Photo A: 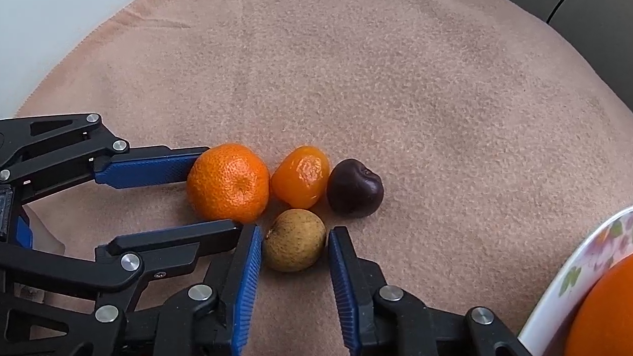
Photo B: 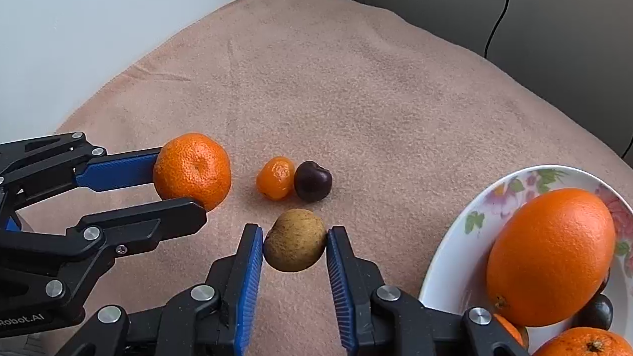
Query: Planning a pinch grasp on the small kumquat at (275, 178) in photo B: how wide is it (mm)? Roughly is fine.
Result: 24
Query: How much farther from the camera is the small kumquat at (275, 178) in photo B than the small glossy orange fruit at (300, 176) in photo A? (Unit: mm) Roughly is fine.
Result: 63
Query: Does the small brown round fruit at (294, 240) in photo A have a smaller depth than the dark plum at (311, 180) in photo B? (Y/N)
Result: Y
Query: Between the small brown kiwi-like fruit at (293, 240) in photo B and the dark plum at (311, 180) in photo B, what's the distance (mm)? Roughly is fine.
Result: 73
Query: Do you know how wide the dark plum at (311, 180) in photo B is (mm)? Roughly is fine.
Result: 24
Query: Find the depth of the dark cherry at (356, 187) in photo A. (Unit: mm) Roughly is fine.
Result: 119
